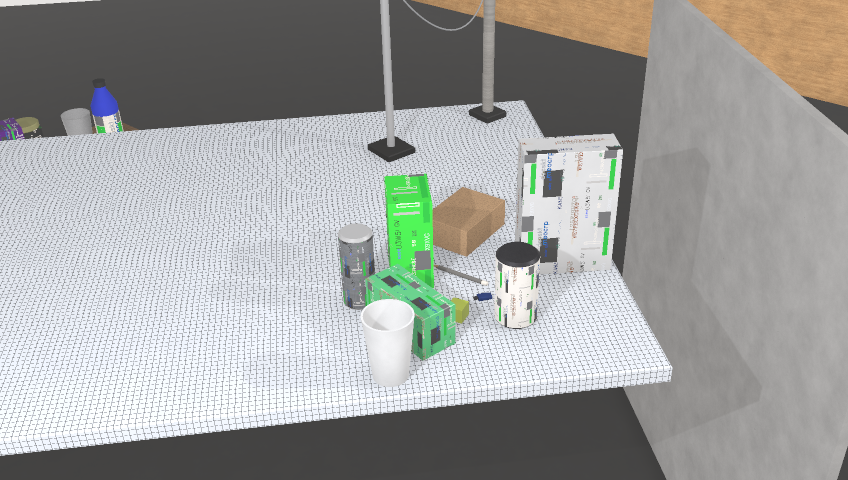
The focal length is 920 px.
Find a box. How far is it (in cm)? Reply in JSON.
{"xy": [569, 200], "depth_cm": 144.7}
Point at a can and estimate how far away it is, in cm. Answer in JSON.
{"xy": [355, 263], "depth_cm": 139.6}
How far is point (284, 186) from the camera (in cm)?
179.4
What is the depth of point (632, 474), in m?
2.258
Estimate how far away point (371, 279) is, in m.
1.390
